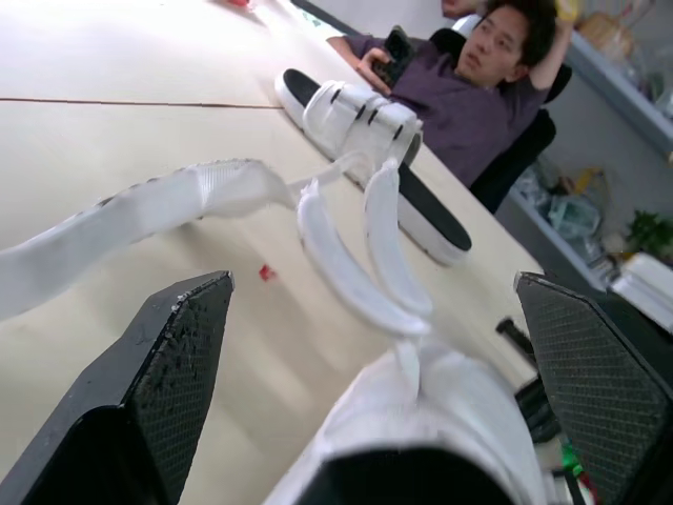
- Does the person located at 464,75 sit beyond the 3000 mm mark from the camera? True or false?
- false
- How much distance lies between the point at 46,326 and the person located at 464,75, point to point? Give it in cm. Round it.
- The segment joining the point at 46,326 and the person located at 464,75 has a length of 117 cm.
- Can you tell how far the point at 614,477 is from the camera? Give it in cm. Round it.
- The depth of the point at 614,477 is 7 cm.
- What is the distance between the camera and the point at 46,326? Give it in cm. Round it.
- Relative to the camera, the point at 46,326 sits at a depth of 12 cm.
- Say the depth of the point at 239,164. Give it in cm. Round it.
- The point at 239,164 appears at a camera distance of 16 cm.
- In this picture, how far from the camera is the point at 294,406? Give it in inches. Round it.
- The range from the camera to the point at 294,406 is 7 in.
